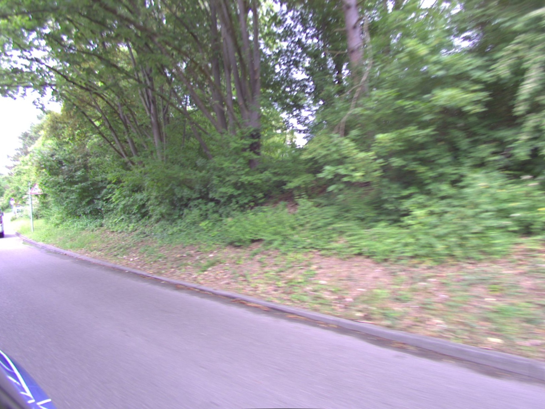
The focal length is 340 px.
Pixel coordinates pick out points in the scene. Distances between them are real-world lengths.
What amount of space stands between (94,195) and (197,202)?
8.95 meters

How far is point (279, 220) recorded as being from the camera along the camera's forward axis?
757 cm

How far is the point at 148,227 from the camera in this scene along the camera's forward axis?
1286 cm

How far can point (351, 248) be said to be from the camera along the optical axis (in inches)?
231

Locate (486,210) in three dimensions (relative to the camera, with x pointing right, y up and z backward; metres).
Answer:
(3.08, -0.08, -4.78)

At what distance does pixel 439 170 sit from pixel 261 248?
372cm

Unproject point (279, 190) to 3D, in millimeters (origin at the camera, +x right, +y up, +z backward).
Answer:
(210, 440, -10576)

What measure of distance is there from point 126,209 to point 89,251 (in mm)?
2712

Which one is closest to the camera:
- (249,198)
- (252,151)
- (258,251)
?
(258,251)

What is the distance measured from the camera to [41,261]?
1132 centimetres

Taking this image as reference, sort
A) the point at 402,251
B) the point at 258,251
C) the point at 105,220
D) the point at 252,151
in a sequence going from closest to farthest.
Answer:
the point at 402,251 → the point at 258,251 → the point at 252,151 → the point at 105,220

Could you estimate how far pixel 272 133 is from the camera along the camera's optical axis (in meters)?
8.53

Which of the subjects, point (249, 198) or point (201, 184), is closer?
point (249, 198)

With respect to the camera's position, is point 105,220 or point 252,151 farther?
point 105,220

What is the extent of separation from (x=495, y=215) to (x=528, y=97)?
1.75 m

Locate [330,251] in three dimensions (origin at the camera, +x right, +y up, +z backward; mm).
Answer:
(1046, -826, -6102)

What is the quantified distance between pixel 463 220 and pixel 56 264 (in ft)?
36.0

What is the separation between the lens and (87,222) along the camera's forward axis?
16.9m

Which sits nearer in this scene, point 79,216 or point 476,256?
point 476,256

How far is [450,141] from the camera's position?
5861 millimetres

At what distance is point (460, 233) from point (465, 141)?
193 centimetres

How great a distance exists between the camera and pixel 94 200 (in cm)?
1709

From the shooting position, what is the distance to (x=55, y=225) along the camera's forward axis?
2021 cm
